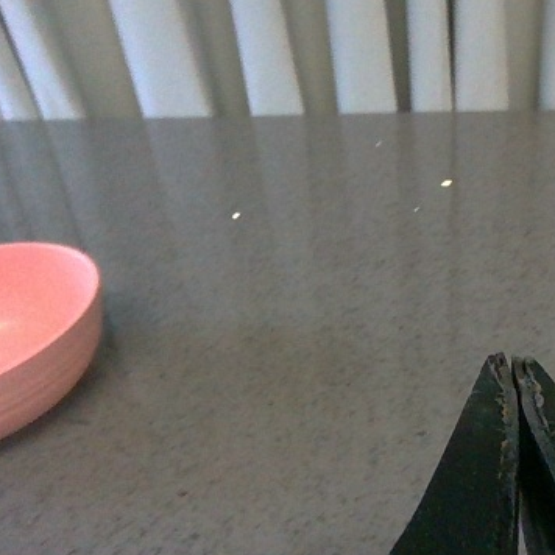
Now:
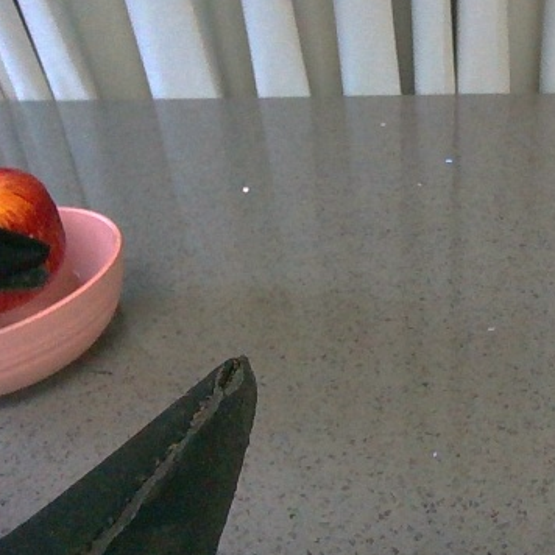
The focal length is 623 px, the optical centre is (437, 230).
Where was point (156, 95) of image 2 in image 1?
[146, 114]
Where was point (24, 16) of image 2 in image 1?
[9, 32]
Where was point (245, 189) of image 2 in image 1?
[235, 215]
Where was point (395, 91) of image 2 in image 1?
[391, 108]
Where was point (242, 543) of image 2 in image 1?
out of view
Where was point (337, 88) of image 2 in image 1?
[332, 105]
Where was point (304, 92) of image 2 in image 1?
[298, 110]
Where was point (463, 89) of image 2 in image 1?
[461, 106]
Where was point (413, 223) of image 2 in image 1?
[410, 252]
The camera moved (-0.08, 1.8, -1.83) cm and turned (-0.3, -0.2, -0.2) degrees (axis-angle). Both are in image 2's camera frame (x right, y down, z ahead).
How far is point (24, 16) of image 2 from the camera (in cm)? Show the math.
In image 1: (9, 32)
Lens distortion: too large to triangulate
Depth by eye: about 68.1 cm
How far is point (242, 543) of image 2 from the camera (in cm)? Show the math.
In image 1: out of view, so can't triangulate
Depth by eye: about 24.6 cm
